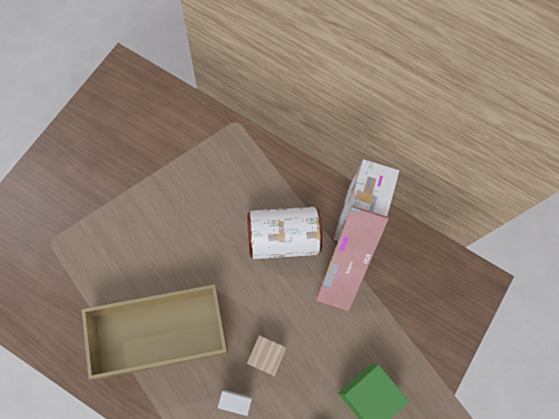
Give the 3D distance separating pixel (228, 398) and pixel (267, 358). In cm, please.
7.9
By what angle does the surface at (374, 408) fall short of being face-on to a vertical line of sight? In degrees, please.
0
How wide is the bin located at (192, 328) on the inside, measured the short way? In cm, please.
8.9
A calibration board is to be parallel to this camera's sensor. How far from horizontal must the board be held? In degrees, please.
18
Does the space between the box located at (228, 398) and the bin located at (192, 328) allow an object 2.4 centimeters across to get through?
yep
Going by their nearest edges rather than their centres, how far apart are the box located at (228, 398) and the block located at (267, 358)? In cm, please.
4.1
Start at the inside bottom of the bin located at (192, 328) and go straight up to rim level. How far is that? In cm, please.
5.6
